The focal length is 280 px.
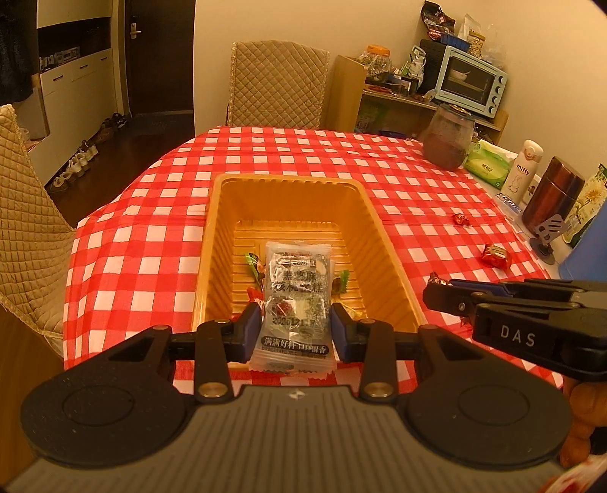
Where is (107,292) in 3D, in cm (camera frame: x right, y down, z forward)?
(-23.7, 6.8, 29.6)

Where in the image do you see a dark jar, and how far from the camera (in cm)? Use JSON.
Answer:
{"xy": [448, 142], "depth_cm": 63.0}

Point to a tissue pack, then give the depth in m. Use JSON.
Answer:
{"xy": [488, 163], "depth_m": 0.667}

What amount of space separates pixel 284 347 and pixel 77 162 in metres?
2.451

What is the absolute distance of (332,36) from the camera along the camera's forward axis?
1167 mm

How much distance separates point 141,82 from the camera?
2.460 metres

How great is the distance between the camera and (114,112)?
7.881ft

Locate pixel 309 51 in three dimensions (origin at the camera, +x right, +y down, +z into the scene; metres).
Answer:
(0.062, -0.834, 1.059)

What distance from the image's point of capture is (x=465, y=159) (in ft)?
2.352

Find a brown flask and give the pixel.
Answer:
(552, 197)

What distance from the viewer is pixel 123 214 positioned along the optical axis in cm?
39.4

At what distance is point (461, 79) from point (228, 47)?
1.205 meters

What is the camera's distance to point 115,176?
5.864 ft

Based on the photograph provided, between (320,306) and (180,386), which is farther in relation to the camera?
(180,386)

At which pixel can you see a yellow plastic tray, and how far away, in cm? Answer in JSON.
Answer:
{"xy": [288, 182], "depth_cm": 40.2}

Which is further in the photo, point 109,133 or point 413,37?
point 109,133

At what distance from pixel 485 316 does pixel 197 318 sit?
0.703ft

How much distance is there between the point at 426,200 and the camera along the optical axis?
0.540 meters

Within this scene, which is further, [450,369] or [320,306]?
[320,306]

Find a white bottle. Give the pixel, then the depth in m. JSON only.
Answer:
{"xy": [522, 176], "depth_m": 0.546}

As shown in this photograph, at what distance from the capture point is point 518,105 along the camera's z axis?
102.9 cm

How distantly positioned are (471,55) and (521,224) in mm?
1039
